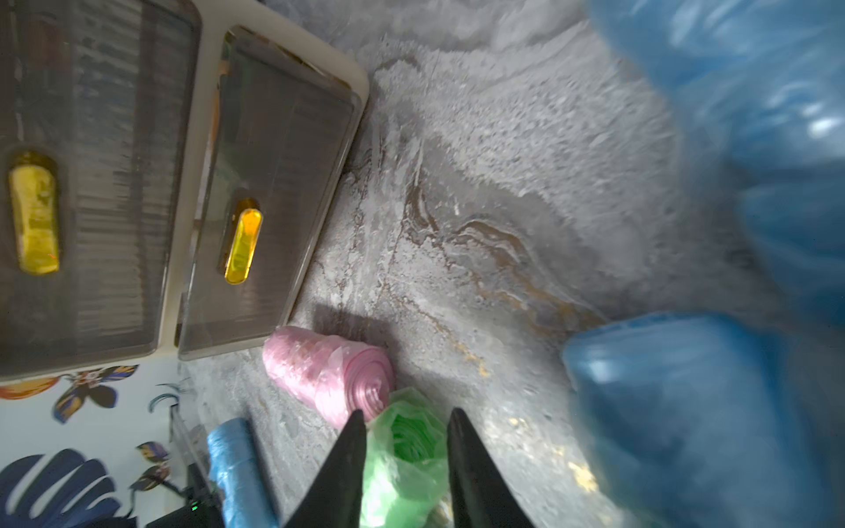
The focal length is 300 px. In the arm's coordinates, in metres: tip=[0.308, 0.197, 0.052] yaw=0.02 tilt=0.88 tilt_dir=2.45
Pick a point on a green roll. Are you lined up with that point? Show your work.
Green roll: pixel (406, 466)
Going straight down, the gripper lands at: (481, 389)
Gap right in the picture: about -0.018 m
Gap up in the picture: about -0.026 m
Picture right, in the arm's axes = (cos(yaw), sin(yaw)) = (cos(0.02), sin(0.02)) = (1.000, 0.020)
Picture up, in the arm's axes = (-sin(yaw), cos(yaw)) = (-0.020, 1.000)
Move = gap right * picture right + gap up * picture up = -0.018 * (1.000, 0.020) + (-0.026) * (-0.020, 1.000) = (-0.017, -0.026) m
New position = tip + move = (0.308, 0.197) + (-0.017, -0.026) = (0.291, 0.171) m
Distance to move = sqrt((-0.017)^2 + (-0.026)^2) = 0.031 m
Lined up (within 0.02 m)? 0.031 >= 0.02, so no
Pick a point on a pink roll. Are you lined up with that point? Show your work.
Pink roll: pixel (336, 372)
Going straight down, the gripper lands at: (481, 389)
Gap right in the picture: about -0.060 m
Gap up in the picture: about 0.001 m
Picture right, in the arm's axes = (cos(yaw), sin(yaw)) = (cos(0.02), sin(0.02)) = (1.000, 0.020)
Picture up, in the arm's axes = (-sin(yaw), cos(yaw)) = (-0.020, 1.000)
Move = gap right * picture right + gap up * picture up = -0.060 * (1.000, 0.020) + 0.001 * (-0.020, 1.000) = (-0.060, 0.000) m
New position = tip + move = (0.308, 0.197) + (-0.060, 0.000) = (0.248, 0.197) m
Distance to move = sqrt((-0.060)^2 + 0.000^2) = 0.060 m
Lined up (within 0.02 m)? 0.060 >= 0.02, so no
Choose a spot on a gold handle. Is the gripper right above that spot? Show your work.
Gold handle: pixel (244, 239)
Going straight down, the gripper lands at: (481, 389)
Gap right in the picture: about -0.111 m
Gap up in the picture: about 0.064 m
Picture right, in the arm's axes = (cos(yaw), sin(yaw)) = (cos(0.02), sin(0.02)) = (1.000, 0.020)
Picture up, in the arm's axes = (-sin(yaw), cos(yaw)) = (-0.020, 1.000)
Move = gap right * picture right + gap up * picture up = -0.111 * (1.000, 0.020) + 0.064 * (-0.020, 1.000) = (-0.112, 0.062) m
New position = tip + move = (0.308, 0.197) + (-0.112, 0.062) = (0.196, 0.259) m
Distance to move = sqrt((-0.112)^2 + 0.062^2) = 0.128 m
Lined up (within 0.02 m)? 0.128 >= 0.02, so no
